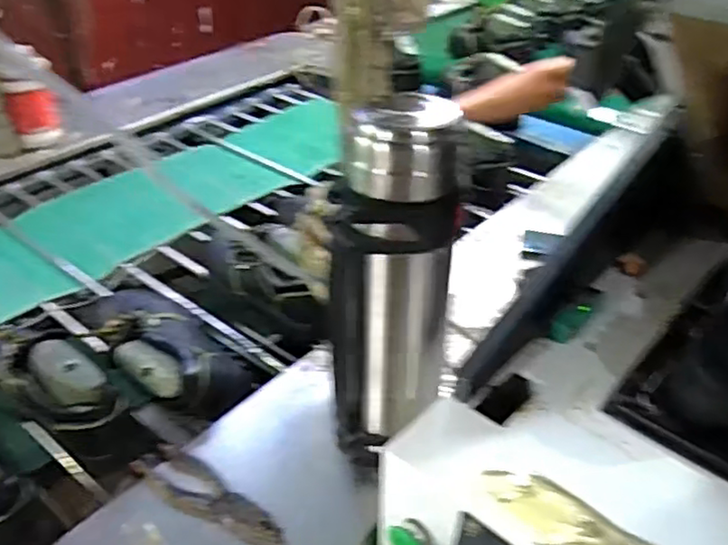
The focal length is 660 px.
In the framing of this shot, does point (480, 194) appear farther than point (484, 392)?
Yes

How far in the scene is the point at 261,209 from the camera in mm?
1343

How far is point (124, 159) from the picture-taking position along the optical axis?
158.3 centimetres

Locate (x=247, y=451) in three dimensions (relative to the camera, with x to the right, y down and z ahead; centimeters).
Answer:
(-13.9, 21.5, 77.5)

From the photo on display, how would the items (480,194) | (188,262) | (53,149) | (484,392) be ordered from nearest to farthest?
(484,392) → (188,262) → (480,194) → (53,149)

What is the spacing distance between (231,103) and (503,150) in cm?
84.1

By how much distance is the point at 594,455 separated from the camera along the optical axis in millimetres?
580

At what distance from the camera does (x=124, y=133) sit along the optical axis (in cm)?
165.8

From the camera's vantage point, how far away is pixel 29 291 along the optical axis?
1161 mm

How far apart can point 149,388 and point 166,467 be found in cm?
10.1

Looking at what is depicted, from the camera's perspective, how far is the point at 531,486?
1.823ft

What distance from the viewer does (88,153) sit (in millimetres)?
1573

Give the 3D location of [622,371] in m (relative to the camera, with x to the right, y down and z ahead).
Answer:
(0.268, 0.103, 0.664)

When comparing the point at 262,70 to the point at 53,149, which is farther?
the point at 262,70

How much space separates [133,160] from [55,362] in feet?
3.041

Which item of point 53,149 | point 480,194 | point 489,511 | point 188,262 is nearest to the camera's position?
point 489,511

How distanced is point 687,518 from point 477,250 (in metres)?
0.669

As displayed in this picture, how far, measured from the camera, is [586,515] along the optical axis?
0.526 metres

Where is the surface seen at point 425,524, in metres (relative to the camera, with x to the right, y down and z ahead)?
(0.058, 0.235, 0.593)

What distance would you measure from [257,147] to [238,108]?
22.5 centimetres

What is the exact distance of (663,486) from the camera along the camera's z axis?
554 millimetres

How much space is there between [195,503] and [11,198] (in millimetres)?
982

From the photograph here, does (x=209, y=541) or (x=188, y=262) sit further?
(x=188, y=262)
